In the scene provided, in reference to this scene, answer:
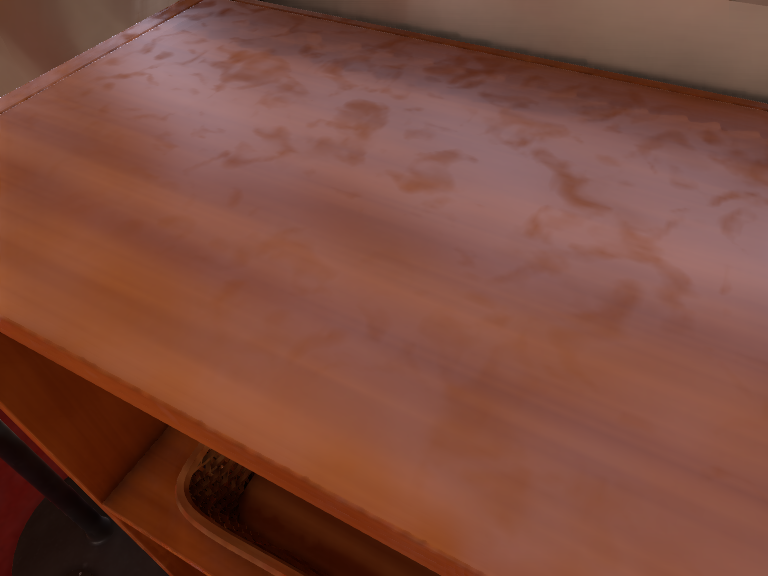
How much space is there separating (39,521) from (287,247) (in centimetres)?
110.0

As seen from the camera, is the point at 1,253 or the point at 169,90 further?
the point at 169,90

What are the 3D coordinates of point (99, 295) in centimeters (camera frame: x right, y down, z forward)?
(-13.4, 0.4, 27.1)

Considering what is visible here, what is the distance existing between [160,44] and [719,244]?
41.4cm

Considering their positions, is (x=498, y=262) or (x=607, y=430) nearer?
(x=607, y=430)

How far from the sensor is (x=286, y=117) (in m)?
0.372

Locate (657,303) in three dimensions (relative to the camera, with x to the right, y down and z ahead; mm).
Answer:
(122, 7, 257)

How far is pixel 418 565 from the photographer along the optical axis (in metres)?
0.557

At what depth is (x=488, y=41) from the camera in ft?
1.454

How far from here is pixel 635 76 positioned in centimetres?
40.8

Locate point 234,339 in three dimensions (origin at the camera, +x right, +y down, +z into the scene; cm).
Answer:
(-6.5, 2.2, 25.1)

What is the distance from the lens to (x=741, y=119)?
0.353m

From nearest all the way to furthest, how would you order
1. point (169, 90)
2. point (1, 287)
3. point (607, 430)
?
point (607, 430) → point (1, 287) → point (169, 90)

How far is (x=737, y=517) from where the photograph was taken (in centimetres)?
19.3

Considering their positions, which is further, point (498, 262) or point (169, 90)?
point (169, 90)

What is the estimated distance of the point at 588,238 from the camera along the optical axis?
287 mm

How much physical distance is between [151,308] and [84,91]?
0.744 ft

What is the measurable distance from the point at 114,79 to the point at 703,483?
1.415 feet

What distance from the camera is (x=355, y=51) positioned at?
431mm

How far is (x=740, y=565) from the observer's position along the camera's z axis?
183 millimetres

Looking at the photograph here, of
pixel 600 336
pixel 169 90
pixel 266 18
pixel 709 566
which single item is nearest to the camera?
pixel 709 566

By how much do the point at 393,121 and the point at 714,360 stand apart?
22.7cm

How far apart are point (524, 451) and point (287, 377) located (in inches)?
3.84
